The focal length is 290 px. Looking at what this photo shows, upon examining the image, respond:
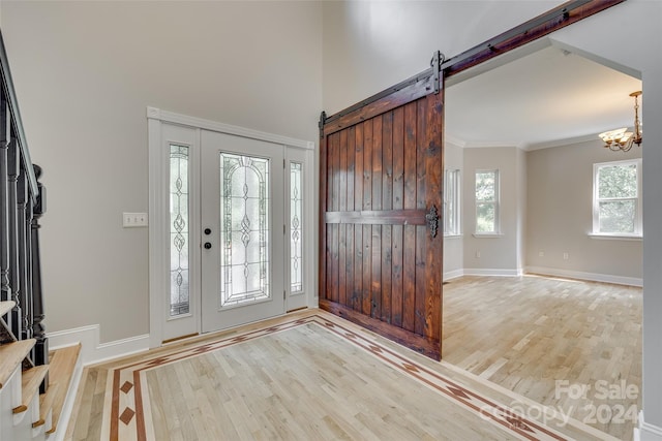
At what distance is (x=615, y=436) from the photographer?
1.53 m

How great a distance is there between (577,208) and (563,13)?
206 inches

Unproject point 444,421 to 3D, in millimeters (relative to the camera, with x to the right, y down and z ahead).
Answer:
(650, 1157, 1638)

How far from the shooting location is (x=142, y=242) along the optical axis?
2.44 m

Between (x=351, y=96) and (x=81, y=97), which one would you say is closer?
(x=81, y=97)

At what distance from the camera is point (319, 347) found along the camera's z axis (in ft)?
8.36

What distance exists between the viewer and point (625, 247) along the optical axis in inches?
197

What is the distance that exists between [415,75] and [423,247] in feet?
4.89

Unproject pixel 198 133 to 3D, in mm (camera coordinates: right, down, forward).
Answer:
(-1273, -832, 2734)

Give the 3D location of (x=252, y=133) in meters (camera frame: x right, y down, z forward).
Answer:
(-0.84, -0.93, 3.07)

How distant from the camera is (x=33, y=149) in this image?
2.04m

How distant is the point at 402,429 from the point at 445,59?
8.48ft

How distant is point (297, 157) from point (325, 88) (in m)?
0.99

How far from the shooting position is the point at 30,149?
2.02 m

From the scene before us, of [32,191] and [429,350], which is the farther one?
[429,350]

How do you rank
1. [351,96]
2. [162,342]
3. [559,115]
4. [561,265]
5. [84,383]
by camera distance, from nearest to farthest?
[84,383]
[162,342]
[351,96]
[559,115]
[561,265]

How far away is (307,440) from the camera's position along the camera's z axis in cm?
150

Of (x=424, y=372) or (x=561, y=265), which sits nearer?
(x=424, y=372)

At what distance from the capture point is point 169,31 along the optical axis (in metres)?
2.57

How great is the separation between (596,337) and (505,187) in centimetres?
357

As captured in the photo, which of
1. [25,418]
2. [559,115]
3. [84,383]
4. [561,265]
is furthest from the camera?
[561,265]

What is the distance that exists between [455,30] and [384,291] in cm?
230

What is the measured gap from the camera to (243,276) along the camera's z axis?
10.0ft
